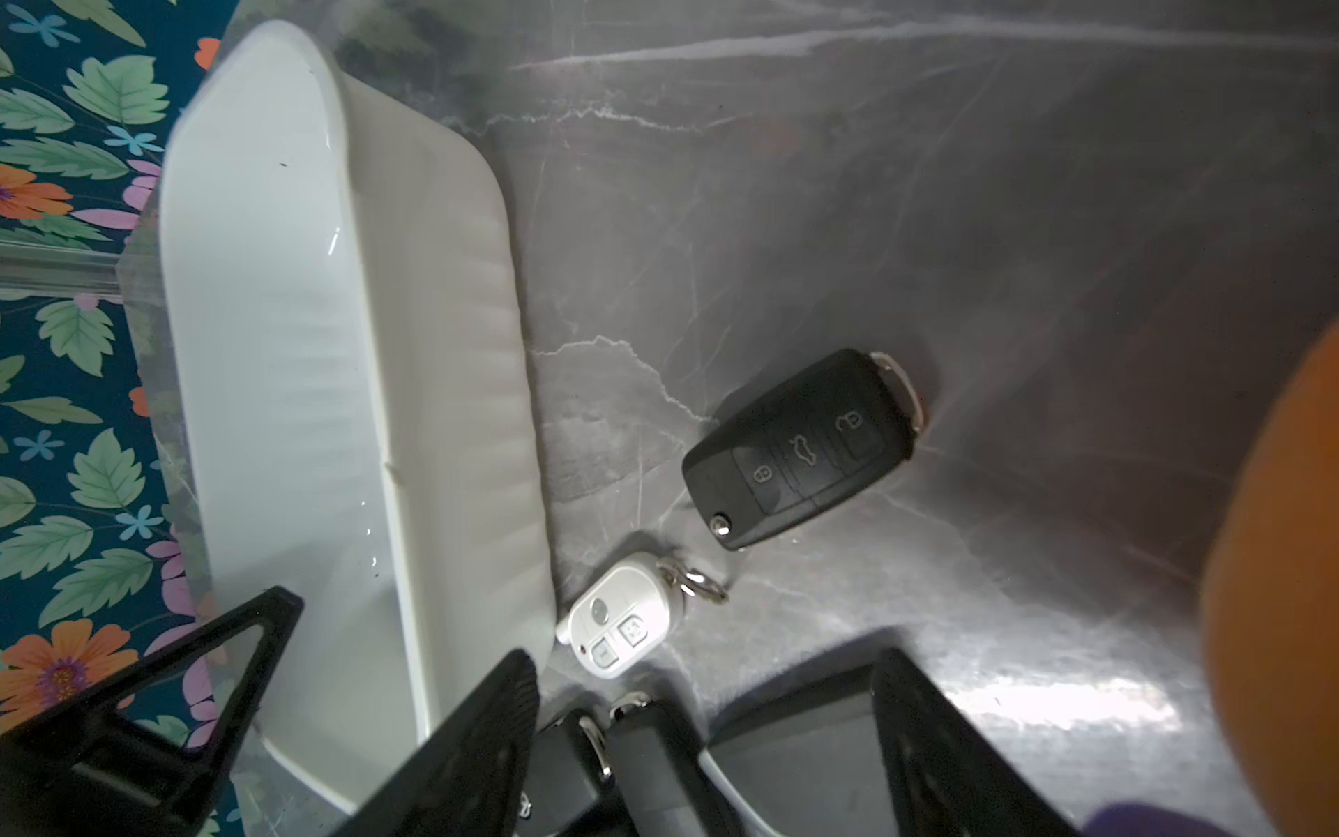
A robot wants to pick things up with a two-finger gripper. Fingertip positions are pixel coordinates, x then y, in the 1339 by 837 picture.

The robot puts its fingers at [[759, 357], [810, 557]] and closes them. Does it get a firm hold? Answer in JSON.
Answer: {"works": true}

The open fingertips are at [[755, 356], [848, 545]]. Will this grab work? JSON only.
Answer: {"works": true}

